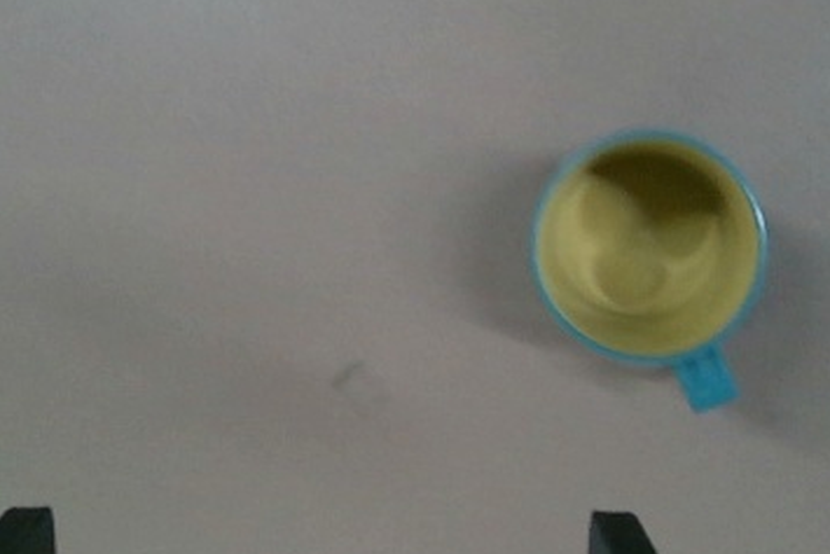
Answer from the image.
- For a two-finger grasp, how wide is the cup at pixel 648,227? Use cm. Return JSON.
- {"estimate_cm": 9.5}
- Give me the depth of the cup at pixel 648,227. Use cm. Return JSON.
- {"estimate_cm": 40.4}
